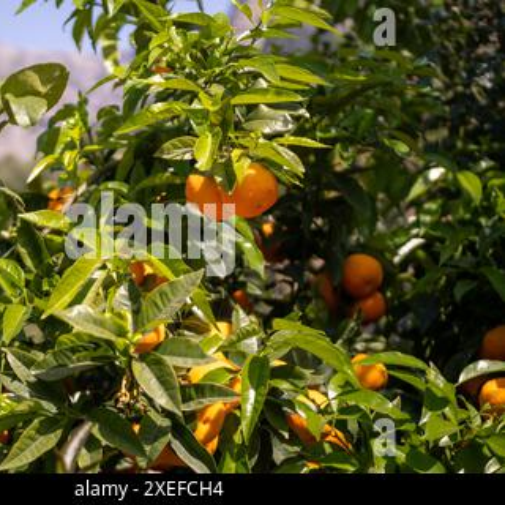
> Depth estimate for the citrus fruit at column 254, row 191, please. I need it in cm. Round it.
177 cm
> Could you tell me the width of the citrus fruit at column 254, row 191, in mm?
75 mm
